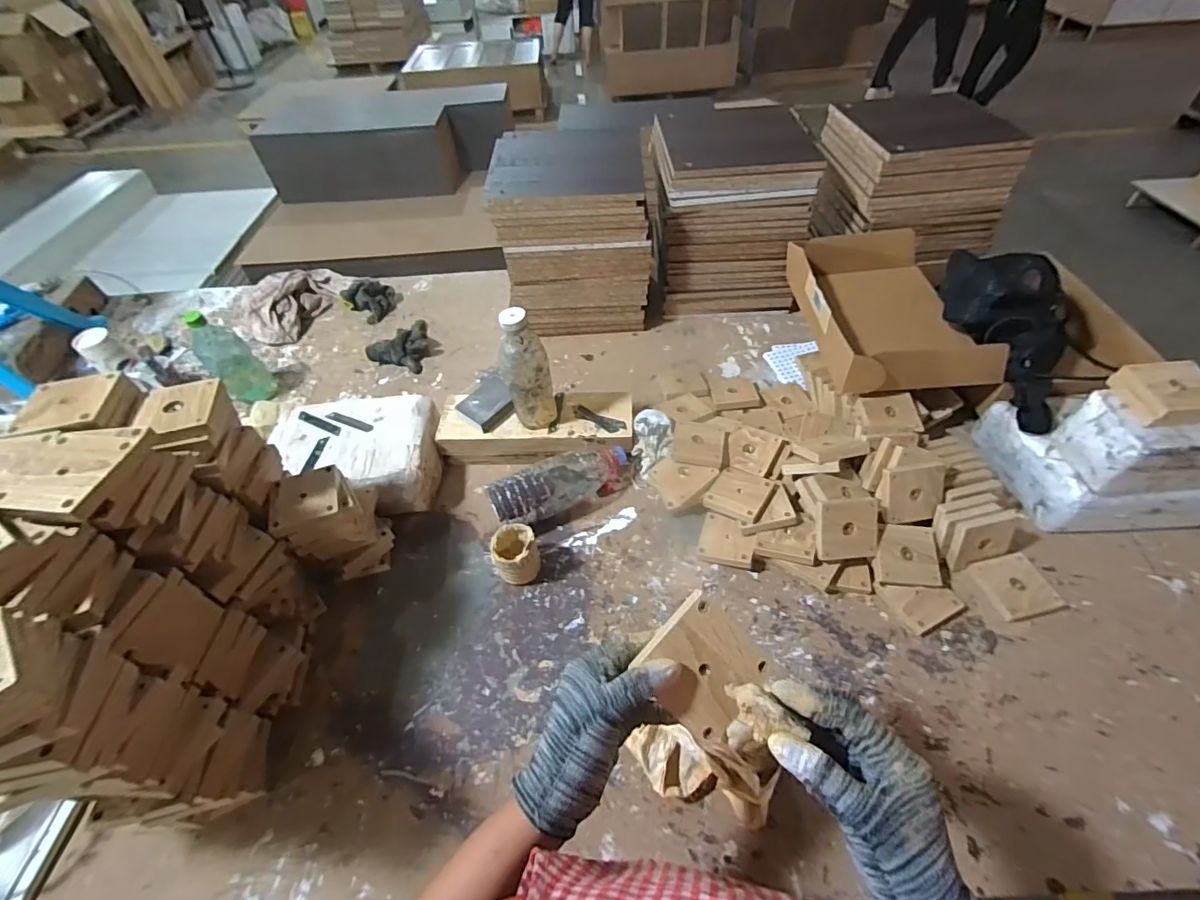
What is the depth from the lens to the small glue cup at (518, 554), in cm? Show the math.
Edges: (515, 523), (515, 585)
True span parallel to the image plane ≈ 9.2 cm
Span in pixels = 585 − 523 = 62 px
Focal length ≈ 510 px
Depth = focal length × true span / span in pixels = 510 × 9.2 / 62 = 75.7 cm
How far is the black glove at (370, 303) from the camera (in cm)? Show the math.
Edges: (354, 280), (387, 315)
True span parallel to the image plane ≈ 11.1 cm
Span in pixels = √((387 − 354)² + (315 − 280)²) = 48 px
Depth = focal length × true span / span in pixels = 510 × 11.1 / 48 = 117.9 cm
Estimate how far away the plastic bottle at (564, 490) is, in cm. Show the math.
Edges: (495, 513), (627, 453)
True span parallel to the image plane ≈ 23.5 cm
Span in pixels = √((627 − 495)² + (513 − 453)²) = 145 px
Depth = focal length × true span / span in pixels = 510 × 23.5 / 145 = 82.7 cm
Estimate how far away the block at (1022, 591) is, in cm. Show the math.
Edges: (964, 571), (1067, 606)
True span parallel to the image plane ≈ 15.0 cm
Span in pixels = √((1067 − 964)² + (606 − 571)²) = 109 px
Depth = focal length × true span / span in pixels = 510 × 15.0 / 109 = 70.2 cm
